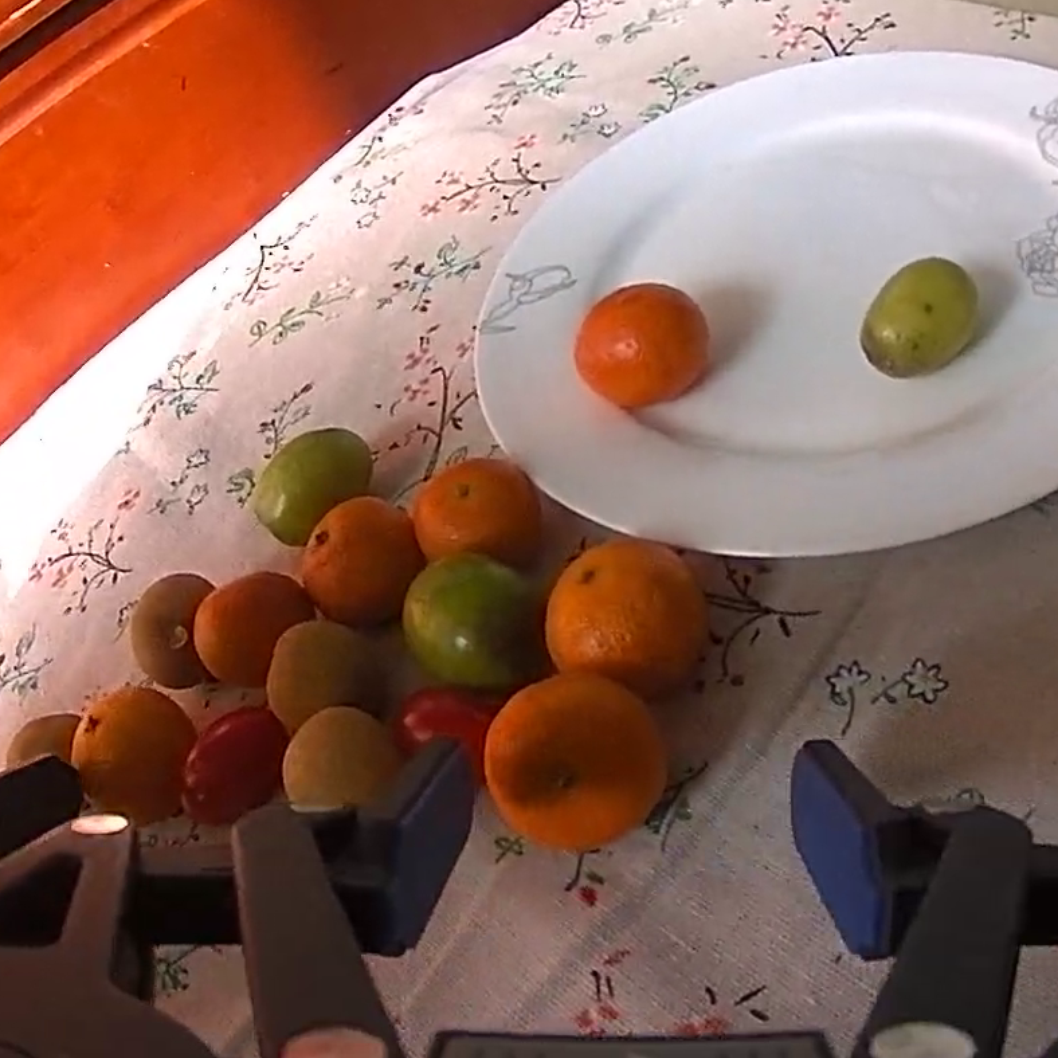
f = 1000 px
Prompt: Is the right half of the image free of the part of the white plate at pixel (778, 195)?
Response: no

Prompt: Would the left arm have the shorter reach to the white plate at pixel (778, 195), if arms stood at the photo's left and right edges?
Response: no

